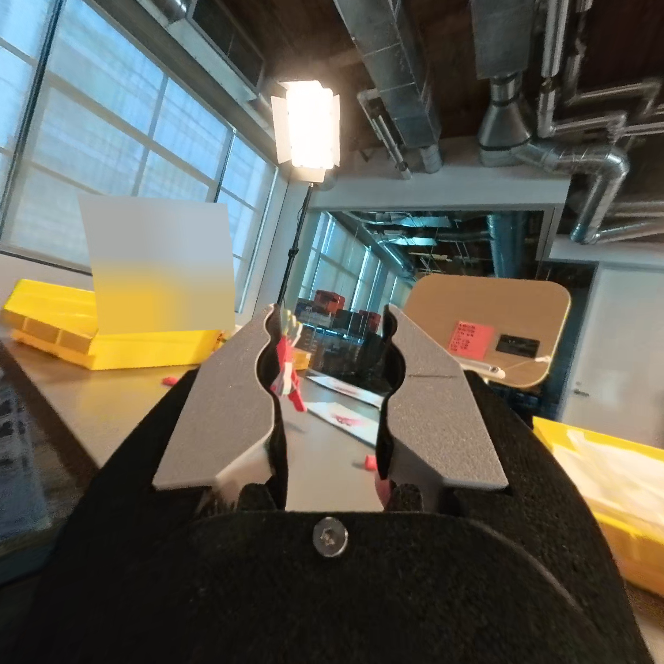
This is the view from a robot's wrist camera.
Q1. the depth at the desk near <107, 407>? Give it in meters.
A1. 0.35 metres.

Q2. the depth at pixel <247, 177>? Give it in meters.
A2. 3.77 metres.

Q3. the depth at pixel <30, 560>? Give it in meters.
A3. 0.78 metres.

